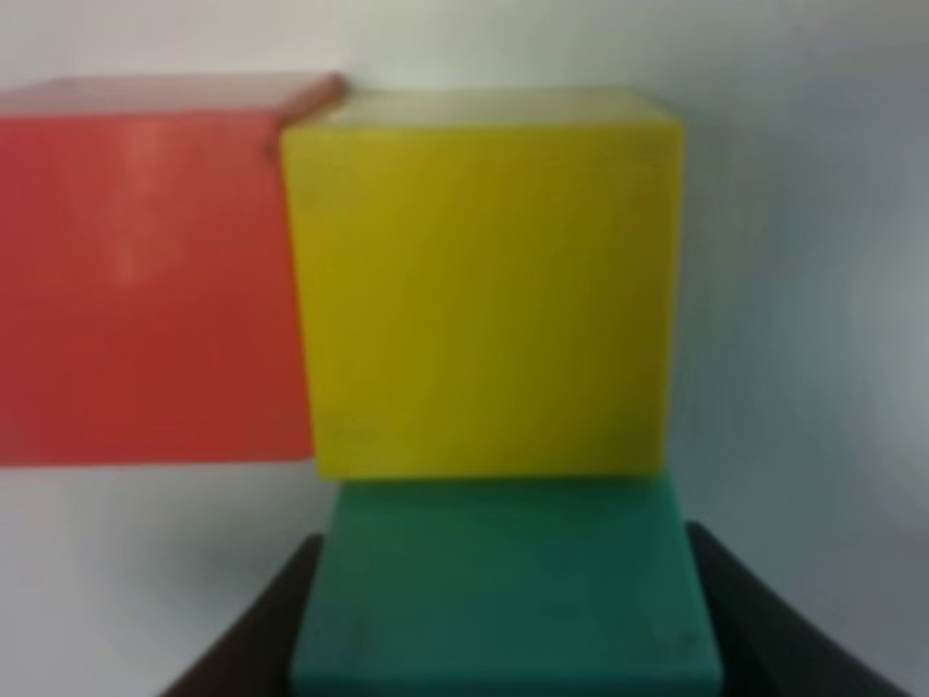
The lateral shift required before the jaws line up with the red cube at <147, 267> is 0.038 metres to the left.
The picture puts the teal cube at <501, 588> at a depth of 0.100 metres.
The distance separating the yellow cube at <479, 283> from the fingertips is 0.044 metres.
